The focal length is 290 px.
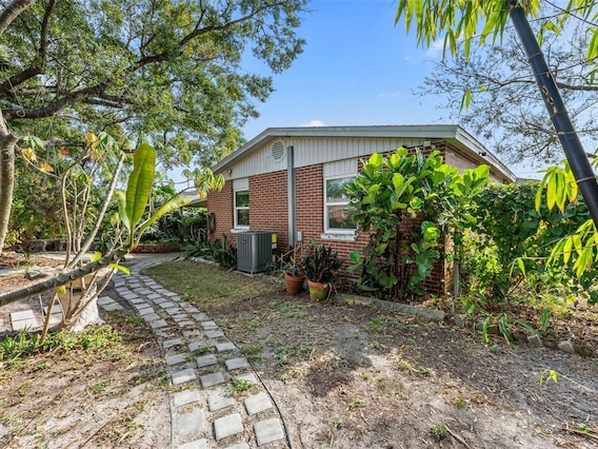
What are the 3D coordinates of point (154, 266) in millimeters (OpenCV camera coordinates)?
(-4355, 1258, 8895)

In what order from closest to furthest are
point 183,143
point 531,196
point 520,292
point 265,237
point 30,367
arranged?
point 30,367 → point 531,196 → point 520,292 → point 265,237 → point 183,143

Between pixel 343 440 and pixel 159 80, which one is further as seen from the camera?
pixel 159 80

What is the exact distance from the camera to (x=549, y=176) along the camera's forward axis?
101cm

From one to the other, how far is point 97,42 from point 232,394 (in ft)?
25.5

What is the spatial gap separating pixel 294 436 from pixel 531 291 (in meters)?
4.49

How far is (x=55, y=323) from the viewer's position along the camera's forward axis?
145 inches

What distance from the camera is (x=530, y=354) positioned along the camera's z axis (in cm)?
308

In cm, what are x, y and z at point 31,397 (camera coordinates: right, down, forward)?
(-220, 143, 246)

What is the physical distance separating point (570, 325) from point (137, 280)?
7.86m

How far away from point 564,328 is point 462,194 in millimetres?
2034

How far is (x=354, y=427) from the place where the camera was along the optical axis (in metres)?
2.07

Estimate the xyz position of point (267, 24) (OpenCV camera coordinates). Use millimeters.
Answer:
(-984, -6421, 9372)

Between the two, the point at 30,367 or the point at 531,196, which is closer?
the point at 30,367

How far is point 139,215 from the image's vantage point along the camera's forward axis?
950mm

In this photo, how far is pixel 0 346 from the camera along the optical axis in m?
3.06

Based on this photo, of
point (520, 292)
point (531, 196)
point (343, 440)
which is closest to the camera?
point (343, 440)

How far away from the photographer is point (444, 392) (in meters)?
2.45

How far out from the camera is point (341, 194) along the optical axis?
631 cm

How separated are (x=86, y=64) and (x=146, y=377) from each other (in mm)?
6745

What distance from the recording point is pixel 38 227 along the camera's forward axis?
27.9 feet

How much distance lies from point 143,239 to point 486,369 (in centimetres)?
1385

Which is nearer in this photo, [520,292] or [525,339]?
[525,339]
